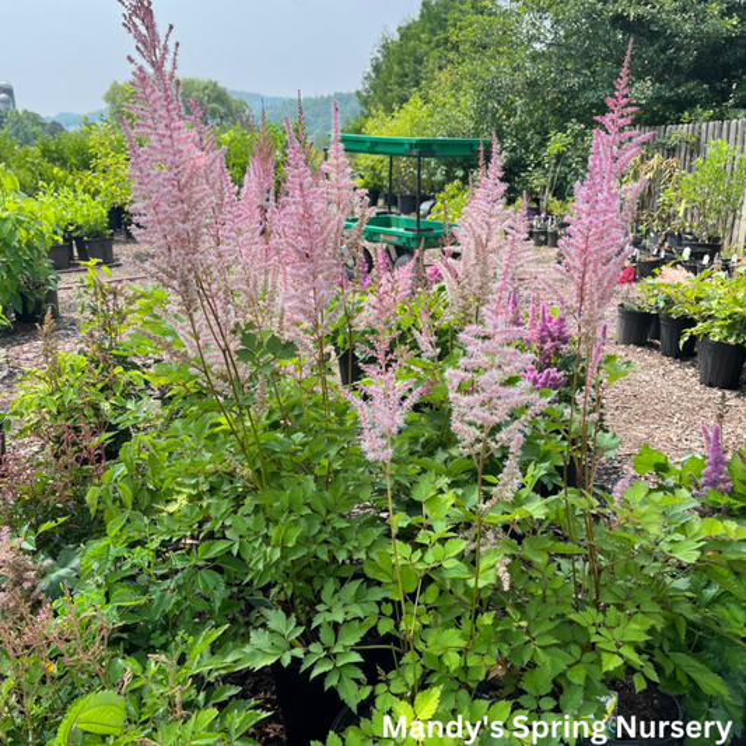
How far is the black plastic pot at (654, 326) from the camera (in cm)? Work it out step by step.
Edges: (654, 313), (654, 340)
Physical size ≈ 31.3 cm
Size in the image = 340 - 313 = 27 px
Focal length ≈ 570 px
Depth = focal length · physical size / size in the image = 570 · 31.3 / 27 = 660.8 cm
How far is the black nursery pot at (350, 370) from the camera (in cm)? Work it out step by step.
Edges: (345, 349), (351, 385)
Physical size ≈ 34.2 cm
Size in the image = √((351 - 345)² + (385 - 349)²) = 36 px
Depth = focal length · physical size / size in the image = 570 · 34.2 / 36 = 541.5 cm
